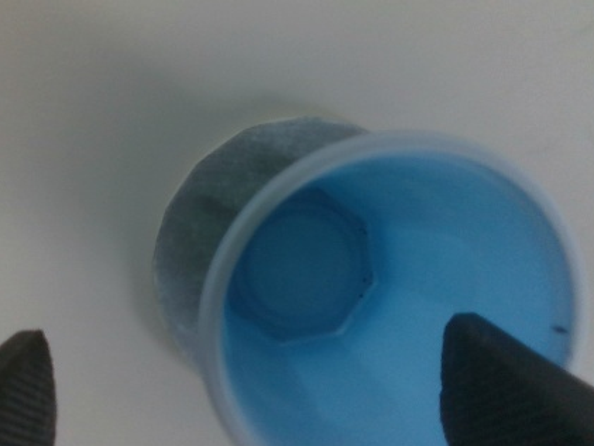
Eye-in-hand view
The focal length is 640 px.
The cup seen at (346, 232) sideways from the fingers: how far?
Right by 0.031 m.
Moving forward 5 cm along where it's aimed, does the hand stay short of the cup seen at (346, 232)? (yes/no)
Yes.
